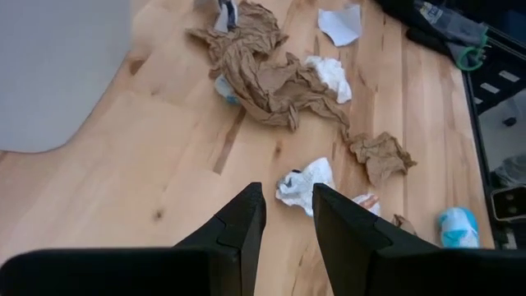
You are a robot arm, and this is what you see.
Left or right: which way does the blue wrapper travel to reach the white scrap seen at [340, 25] in this shot? Answer: left
Which side of the image would the large crumpled brown paper towel seen at [255, 70] move toward on its way to the blue wrapper, the left or the right? Answer: right
Is the straight-line distance between the gripper's fingertips and the white paper wad at most 430 mm? Reply YES or NO. Answer: YES
For a robot that picked up the smaller brown scrap seen at [380, 155], which way would it carry it to reach the large crumpled brown paper towel seen at [255, 70], left or right in the frame? Answer: left
